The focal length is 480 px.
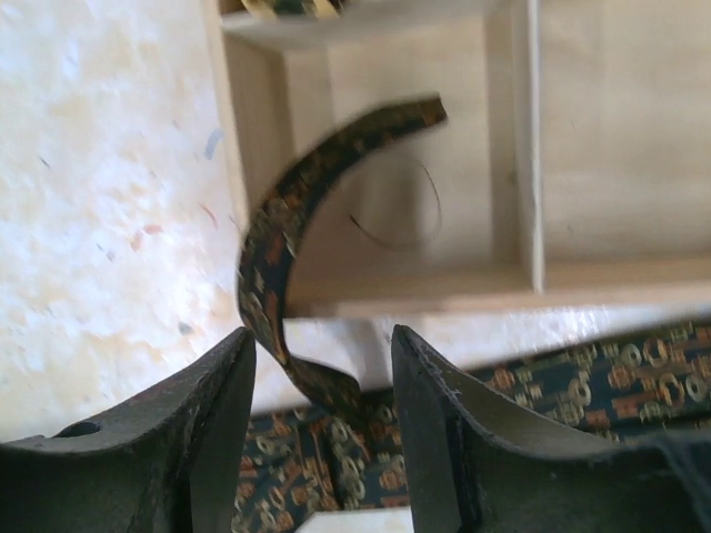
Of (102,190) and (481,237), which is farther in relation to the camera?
(102,190)

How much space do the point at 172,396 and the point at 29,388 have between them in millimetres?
267

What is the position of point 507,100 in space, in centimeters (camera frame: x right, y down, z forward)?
(6.3, -6.9, 20.2)

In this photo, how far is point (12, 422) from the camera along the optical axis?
29.7 centimetres

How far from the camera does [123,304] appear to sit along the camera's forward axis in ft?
0.86

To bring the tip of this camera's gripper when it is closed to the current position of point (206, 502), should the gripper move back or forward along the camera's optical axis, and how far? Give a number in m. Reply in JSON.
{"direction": "back", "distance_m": 0.061}

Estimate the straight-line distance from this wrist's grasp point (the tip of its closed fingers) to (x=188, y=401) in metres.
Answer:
0.07

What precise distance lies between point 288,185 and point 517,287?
0.306 feet

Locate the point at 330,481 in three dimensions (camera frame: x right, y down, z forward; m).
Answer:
(-0.013, 0.114, 0.253)

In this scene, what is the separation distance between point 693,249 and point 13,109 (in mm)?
337

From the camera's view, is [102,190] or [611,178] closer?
[611,178]

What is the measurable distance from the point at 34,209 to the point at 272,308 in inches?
7.15

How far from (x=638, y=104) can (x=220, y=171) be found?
0.18 m

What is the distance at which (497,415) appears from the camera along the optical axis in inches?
3.21

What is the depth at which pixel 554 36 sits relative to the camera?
7.66 inches

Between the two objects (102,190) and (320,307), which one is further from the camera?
(102,190)

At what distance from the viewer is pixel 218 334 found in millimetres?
255

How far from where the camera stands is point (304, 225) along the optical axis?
168mm

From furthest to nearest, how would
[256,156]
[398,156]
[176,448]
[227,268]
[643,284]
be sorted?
[227,268] → [398,156] → [256,156] → [643,284] → [176,448]

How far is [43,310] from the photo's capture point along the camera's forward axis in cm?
27.4

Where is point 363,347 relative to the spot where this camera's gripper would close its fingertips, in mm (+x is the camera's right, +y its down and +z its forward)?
(14, 19, 92)

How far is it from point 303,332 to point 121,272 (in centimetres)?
10.8

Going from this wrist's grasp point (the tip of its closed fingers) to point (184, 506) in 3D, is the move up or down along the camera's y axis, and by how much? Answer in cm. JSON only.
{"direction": "down", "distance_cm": 1.7}

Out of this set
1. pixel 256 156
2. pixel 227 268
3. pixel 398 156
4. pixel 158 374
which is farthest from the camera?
pixel 158 374

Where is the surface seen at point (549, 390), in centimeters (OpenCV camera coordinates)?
(9.0, 5.7, 22.5)

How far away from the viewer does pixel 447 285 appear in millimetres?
197

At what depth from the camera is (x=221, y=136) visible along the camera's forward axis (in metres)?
0.23
